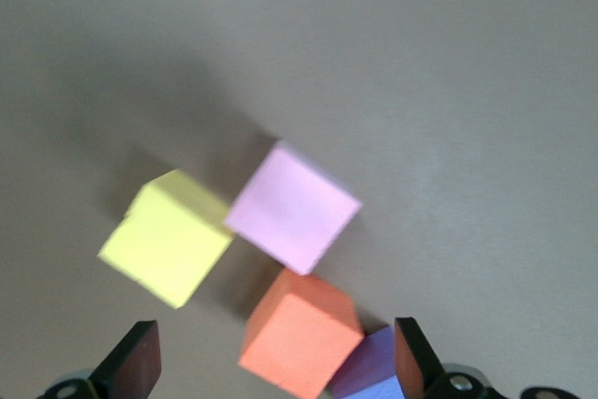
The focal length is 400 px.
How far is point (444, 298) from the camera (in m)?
0.323
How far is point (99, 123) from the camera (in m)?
0.295
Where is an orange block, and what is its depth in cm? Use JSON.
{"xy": [302, 333], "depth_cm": 26.4}
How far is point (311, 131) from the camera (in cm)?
29.9
